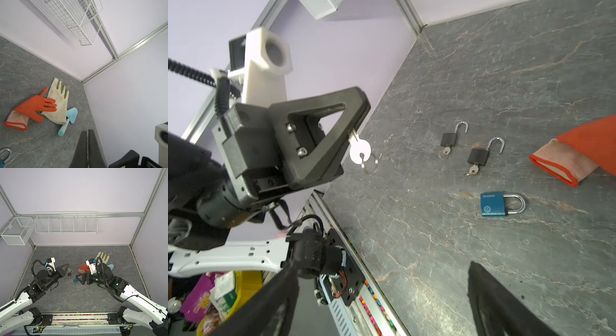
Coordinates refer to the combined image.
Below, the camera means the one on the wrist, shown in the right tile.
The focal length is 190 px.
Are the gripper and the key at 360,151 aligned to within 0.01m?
no

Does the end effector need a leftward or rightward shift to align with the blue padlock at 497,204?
right

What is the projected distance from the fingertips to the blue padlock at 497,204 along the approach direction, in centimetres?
about 18.8cm

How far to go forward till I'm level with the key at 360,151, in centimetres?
about 8.3cm

